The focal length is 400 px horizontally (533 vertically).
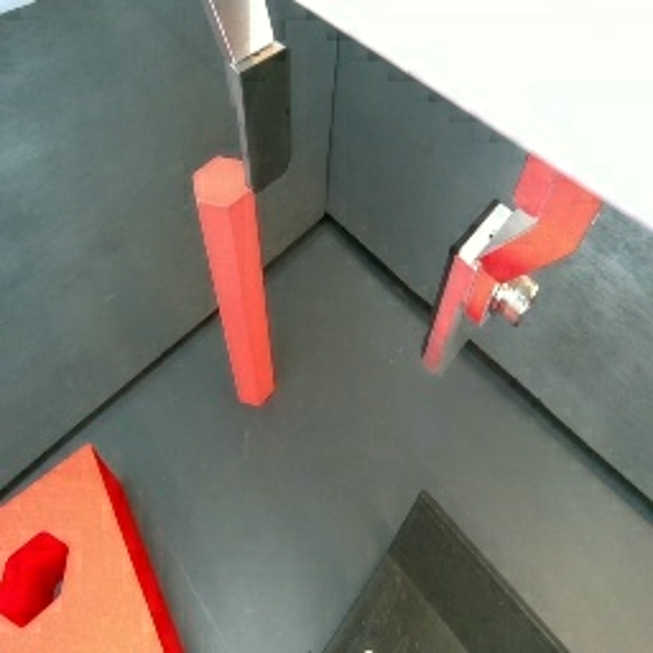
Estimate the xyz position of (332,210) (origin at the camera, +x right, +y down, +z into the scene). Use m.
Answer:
(0.014, -0.092, 0.410)

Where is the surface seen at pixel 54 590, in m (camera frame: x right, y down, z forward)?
(-0.167, 0.124, 0.250)

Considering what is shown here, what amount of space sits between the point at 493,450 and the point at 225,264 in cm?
22.2

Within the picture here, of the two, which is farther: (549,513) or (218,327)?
(218,327)

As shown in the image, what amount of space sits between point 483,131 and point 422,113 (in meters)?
0.06

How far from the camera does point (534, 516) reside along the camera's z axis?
0.911ft

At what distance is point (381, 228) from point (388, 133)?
67 millimetres

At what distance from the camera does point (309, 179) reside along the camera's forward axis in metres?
0.40

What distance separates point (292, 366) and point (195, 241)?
0.378 feet

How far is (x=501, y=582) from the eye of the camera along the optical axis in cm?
22.4

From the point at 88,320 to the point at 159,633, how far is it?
0.598 feet

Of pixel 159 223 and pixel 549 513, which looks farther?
pixel 159 223

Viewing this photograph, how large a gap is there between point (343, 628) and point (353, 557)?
0.113ft

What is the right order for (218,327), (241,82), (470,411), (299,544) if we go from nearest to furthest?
1. (241,82)
2. (299,544)
3. (470,411)
4. (218,327)

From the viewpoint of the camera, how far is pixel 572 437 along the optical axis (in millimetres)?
306

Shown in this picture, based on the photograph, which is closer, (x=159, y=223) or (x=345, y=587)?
(x=345, y=587)

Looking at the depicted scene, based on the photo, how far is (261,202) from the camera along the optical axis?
0.36 m

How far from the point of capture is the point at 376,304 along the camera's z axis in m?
0.37

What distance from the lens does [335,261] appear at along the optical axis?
0.39 metres

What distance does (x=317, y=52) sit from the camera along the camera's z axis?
393 millimetres

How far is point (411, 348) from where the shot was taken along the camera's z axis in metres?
0.34

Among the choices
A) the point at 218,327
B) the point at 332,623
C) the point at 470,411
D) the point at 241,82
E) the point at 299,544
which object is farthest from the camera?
the point at 218,327

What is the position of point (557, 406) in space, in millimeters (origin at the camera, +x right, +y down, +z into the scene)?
(181, 44, 301)
